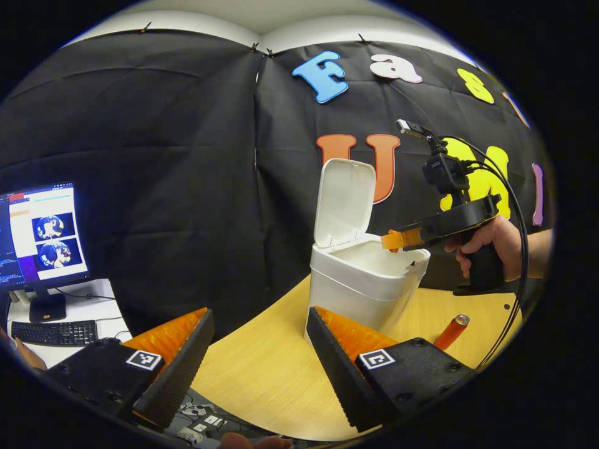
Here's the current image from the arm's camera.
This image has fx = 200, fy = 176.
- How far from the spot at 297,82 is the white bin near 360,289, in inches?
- It comes to 37in.
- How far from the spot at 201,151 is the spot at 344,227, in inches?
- It comes to 22in.
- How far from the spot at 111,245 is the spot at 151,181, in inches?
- It comes to 11in.
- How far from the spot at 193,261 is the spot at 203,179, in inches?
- It comes to 14in.
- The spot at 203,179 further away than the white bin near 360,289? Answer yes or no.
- yes
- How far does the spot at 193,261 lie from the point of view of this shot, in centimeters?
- Estimated at 66cm.
